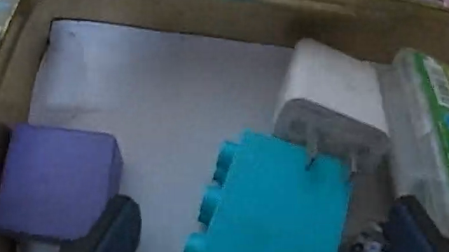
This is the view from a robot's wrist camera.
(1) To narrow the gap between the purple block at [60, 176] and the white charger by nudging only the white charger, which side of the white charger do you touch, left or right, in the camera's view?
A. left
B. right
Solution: B
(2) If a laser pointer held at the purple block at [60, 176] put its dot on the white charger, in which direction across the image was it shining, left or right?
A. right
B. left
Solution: A
